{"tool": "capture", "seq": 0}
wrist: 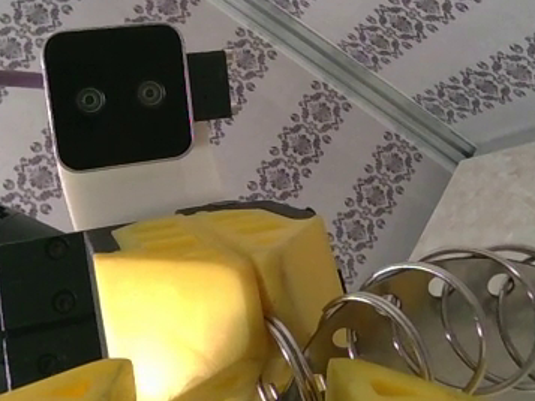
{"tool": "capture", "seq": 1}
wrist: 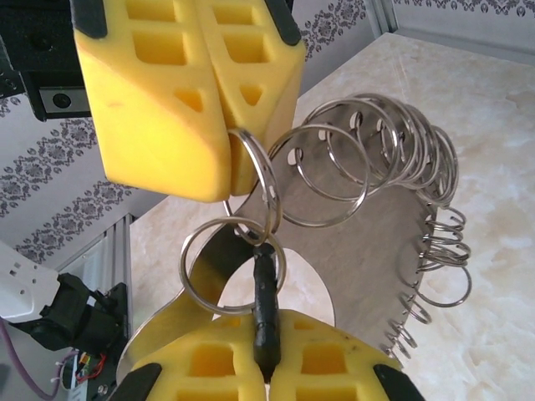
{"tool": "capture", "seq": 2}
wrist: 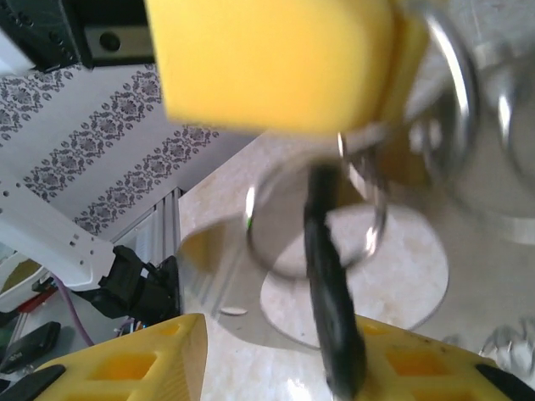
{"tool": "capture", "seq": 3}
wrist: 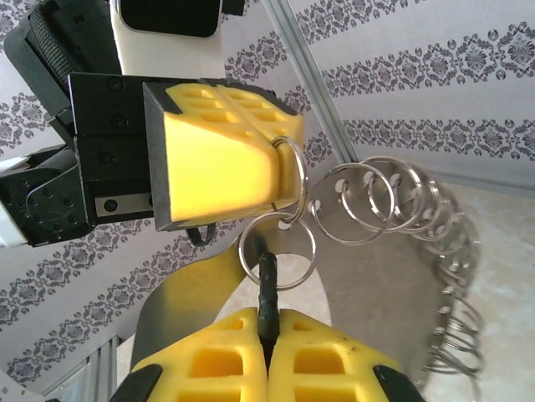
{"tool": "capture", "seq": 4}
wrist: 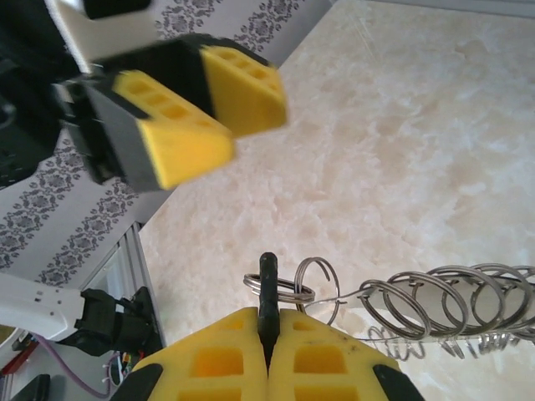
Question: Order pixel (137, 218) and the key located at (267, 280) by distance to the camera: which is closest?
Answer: The key located at (267, 280).

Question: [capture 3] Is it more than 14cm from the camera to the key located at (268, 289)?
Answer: No.

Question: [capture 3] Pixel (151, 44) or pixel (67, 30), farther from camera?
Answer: Pixel (67, 30).

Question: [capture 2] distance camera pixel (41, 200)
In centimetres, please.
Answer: Approx. 38.4cm.

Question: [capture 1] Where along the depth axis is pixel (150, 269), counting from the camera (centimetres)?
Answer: Approx. 60.0cm.

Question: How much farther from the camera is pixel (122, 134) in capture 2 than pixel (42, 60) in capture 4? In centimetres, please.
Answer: 47.9cm.

